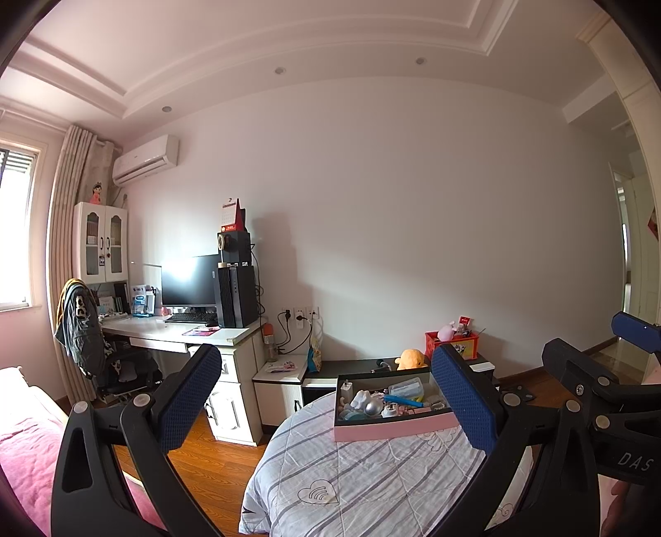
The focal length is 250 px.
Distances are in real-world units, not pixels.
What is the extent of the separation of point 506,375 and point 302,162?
2.296 meters

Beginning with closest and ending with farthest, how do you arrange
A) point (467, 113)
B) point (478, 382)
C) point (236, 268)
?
point (478, 382) < point (236, 268) < point (467, 113)

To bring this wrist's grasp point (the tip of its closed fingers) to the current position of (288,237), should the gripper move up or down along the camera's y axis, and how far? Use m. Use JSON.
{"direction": "up", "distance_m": 0.265}

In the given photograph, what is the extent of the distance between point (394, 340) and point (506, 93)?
2455 millimetres

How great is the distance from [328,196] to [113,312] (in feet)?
6.895

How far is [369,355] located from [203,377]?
1697mm

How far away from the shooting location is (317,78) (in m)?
1.618

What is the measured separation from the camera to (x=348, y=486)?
12.39 inches

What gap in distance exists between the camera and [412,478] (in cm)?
31.2

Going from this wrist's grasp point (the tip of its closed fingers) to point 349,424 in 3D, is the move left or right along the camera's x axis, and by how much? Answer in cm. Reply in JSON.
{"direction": "right", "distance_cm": 5.2}

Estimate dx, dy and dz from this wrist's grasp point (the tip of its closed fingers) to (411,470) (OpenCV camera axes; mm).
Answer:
(156, 322, 202)

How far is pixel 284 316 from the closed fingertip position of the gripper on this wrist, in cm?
161.8

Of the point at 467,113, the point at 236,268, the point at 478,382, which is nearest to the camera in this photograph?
the point at 478,382

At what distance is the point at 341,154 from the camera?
166.5cm

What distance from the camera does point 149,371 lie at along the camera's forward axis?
1382mm

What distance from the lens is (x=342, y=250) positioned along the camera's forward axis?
1.673 m

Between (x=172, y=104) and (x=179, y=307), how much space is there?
1.750 metres

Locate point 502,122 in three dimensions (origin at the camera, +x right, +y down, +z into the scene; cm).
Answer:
(153.4, -128.0, 149.4)

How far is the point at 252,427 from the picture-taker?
125.2 centimetres

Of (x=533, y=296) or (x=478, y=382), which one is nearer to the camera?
(x=478, y=382)

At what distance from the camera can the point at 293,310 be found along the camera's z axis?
5.623ft

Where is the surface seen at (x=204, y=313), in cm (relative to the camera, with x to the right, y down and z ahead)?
(-87.3, 30.3, 169.2)

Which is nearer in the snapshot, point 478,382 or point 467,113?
point 478,382

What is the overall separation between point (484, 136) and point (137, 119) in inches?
121.33

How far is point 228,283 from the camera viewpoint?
140.3 cm

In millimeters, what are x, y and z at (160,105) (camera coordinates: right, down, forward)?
(-1425, -1452, 1516)

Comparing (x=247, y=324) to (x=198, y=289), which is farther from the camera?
(x=198, y=289)
